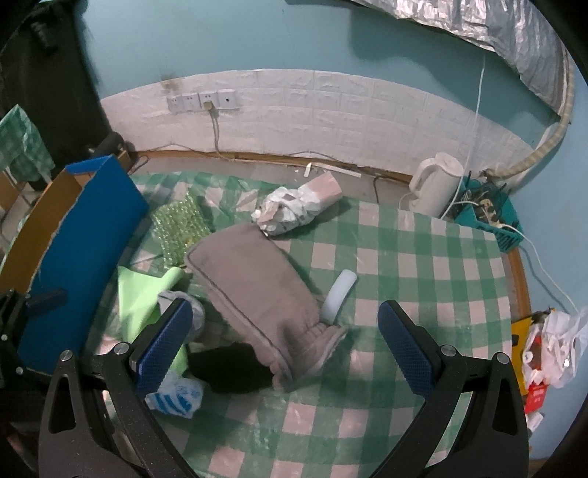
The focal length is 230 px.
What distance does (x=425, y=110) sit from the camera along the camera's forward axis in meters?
0.582

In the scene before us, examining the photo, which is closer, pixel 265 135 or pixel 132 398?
pixel 132 398

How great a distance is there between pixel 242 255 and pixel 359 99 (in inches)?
27.19

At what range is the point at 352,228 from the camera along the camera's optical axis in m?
0.303

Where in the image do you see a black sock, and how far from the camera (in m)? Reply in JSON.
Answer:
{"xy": [232, 370], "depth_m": 0.180}

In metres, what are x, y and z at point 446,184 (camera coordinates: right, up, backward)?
(0.531, 0.176, -0.590)

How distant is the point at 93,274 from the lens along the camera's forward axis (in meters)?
0.229

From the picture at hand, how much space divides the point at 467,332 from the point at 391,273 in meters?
0.149

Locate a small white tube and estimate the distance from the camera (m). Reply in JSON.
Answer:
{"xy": [340, 294], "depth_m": 0.253}

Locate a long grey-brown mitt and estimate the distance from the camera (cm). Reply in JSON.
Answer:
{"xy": [257, 287], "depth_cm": 21.9}

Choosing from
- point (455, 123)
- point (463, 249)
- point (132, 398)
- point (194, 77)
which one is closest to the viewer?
point (132, 398)

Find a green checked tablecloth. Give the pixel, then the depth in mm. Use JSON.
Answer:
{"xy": [404, 257], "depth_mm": 281}

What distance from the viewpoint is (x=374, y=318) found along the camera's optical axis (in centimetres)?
24.6

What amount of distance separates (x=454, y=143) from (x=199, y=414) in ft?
3.395

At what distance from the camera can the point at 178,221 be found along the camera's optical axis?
11.49 inches

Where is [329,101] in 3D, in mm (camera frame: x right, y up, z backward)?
(157, 471, -672)

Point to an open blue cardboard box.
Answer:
[81,228]

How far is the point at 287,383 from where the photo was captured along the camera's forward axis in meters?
0.163

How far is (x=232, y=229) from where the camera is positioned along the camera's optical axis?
0.285 meters

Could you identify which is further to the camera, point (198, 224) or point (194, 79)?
point (194, 79)

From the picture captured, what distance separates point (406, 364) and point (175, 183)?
0.385m

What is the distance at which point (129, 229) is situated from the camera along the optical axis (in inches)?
11.30

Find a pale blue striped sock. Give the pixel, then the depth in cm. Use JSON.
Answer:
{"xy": [176, 395], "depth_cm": 15.0}
